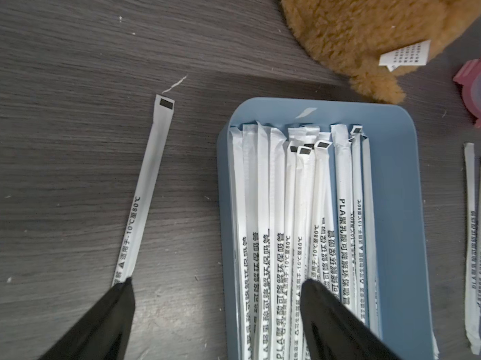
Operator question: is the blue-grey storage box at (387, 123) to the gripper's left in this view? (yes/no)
No.
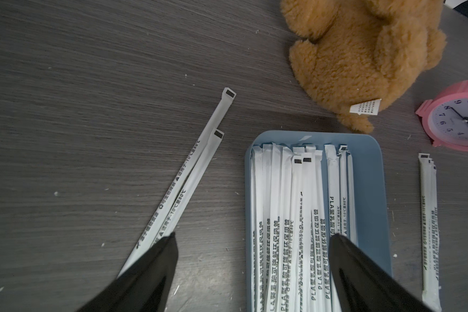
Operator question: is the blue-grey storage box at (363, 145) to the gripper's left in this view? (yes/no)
No.
